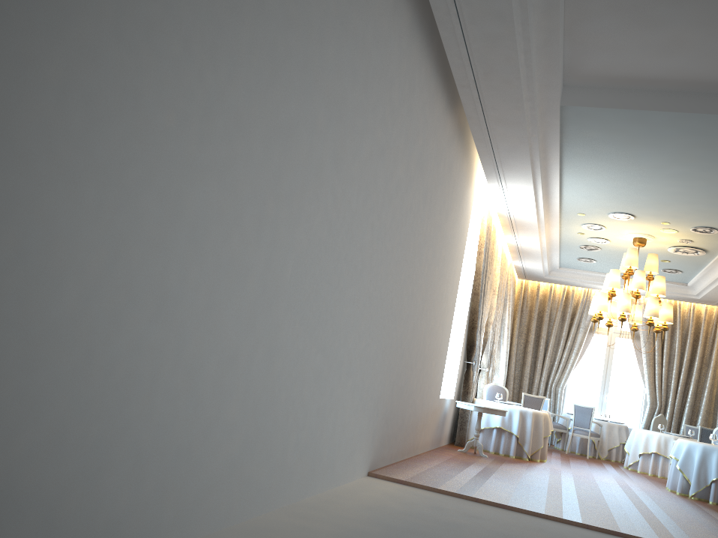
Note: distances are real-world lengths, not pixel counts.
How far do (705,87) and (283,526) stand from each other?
6167 mm

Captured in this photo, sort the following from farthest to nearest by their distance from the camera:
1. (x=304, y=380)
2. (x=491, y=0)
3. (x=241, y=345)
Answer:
(x=491, y=0)
(x=304, y=380)
(x=241, y=345)

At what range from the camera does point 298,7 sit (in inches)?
148

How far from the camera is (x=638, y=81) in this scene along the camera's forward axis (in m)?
7.16

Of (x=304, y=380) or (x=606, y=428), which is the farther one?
(x=606, y=428)

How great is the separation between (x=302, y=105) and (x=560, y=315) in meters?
14.4

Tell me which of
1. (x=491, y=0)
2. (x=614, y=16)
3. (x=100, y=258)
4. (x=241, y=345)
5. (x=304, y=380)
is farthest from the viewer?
(x=614, y=16)

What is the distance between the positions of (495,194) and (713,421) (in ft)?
31.4

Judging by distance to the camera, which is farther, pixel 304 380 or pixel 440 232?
pixel 440 232

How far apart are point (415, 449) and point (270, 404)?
496cm

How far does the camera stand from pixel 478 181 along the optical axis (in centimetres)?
1053

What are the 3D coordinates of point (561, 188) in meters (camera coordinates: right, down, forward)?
(3.18, -1.27, 10.42)

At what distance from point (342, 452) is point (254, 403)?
1.99 meters

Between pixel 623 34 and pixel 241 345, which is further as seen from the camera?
pixel 623 34

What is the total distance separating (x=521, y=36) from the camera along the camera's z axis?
5886mm

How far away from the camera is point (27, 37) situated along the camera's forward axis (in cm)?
205

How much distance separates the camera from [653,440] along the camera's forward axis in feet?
42.3

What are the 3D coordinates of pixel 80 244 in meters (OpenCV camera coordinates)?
(-0.99, -0.09, 2.38)

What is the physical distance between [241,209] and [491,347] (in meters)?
11.2

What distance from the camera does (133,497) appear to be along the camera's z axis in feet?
9.50

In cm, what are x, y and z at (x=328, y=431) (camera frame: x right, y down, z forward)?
(-24, 129, 524)

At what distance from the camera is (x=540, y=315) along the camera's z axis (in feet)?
57.2

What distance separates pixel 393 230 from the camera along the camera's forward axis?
20.5 feet
